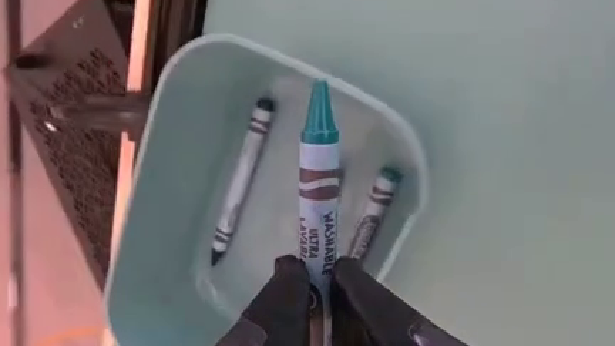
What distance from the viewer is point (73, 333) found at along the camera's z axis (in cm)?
148.3

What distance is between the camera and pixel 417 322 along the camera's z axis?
0.073 metres

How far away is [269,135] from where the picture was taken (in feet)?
0.689

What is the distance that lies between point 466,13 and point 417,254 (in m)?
0.094

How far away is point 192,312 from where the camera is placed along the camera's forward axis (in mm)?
226

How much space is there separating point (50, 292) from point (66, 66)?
1.148 meters

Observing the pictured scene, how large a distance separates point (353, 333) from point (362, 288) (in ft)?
0.040

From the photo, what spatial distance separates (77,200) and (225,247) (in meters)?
0.539

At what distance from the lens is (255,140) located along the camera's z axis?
0.208 meters

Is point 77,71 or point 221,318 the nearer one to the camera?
point 221,318

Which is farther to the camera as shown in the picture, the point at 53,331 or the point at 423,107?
the point at 53,331

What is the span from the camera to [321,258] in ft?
0.322

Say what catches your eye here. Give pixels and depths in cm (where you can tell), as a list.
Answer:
- teal tray (161,198): 20.1 cm
- teal crayon (316,184)

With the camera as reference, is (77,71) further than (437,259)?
Yes

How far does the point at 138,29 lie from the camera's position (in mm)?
229

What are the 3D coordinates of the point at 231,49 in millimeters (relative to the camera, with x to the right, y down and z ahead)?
(-29, -46, 176)

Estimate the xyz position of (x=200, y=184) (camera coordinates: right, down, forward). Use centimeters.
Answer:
(-5.1, 0.6, 21.5)

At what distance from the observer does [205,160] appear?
0.210 metres
